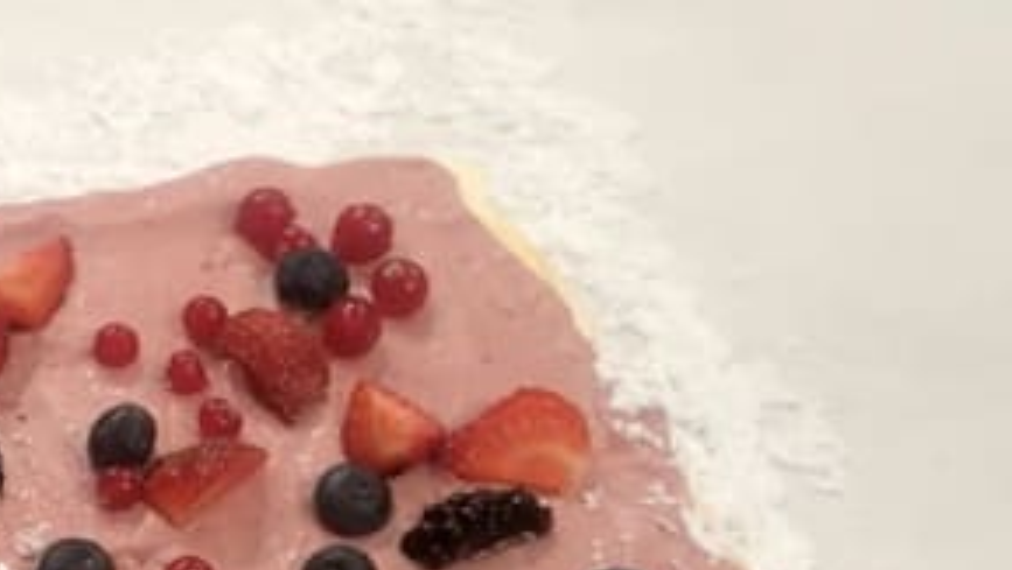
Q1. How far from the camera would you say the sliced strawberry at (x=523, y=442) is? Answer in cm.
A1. 63.3 centimeters

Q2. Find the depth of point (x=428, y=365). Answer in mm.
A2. 654 millimeters

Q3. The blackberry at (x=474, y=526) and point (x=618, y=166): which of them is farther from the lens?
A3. Point (x=618, y=166)

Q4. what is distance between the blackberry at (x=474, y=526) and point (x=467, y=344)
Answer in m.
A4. 0.052 meters

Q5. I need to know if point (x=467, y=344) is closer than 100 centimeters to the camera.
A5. Yes

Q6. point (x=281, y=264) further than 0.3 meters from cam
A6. Yes

